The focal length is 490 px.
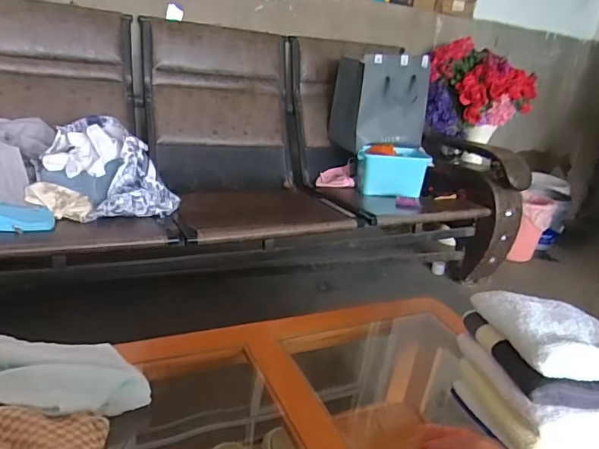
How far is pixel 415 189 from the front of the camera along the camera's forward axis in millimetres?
1860

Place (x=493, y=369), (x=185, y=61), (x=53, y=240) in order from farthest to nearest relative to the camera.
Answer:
(x=185, y=61), (x=53, y=240), (x=493, y=369)

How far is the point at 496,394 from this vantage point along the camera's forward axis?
26.54 inches

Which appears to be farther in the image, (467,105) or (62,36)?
(467,105)

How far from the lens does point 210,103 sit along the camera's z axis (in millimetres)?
1789

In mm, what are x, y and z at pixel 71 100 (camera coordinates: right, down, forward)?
(-710, -387, 1539)

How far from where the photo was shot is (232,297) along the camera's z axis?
1.841 meters

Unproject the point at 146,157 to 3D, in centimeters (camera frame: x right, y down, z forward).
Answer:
(-43.5, -19.1, 140.7)

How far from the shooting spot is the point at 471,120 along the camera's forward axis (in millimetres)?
2179

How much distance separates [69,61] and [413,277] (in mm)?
1417

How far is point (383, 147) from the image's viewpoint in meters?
1.881

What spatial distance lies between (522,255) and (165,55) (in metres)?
1.826

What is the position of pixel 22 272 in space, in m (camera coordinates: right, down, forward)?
(-0.673, 0.117, 1.200)

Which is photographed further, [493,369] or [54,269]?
[54,269]

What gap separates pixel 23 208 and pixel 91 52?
62.5 cm

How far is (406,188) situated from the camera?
1.859 metres

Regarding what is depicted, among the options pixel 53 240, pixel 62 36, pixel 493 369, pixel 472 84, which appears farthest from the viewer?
pixel 472 84

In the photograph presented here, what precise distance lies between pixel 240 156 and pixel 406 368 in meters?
1.011

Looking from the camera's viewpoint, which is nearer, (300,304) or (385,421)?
(385,421)

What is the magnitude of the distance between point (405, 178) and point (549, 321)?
121.6 cm

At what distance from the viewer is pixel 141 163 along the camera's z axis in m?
1.368

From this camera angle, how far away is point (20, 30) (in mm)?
1490

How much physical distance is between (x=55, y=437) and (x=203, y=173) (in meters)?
1.279
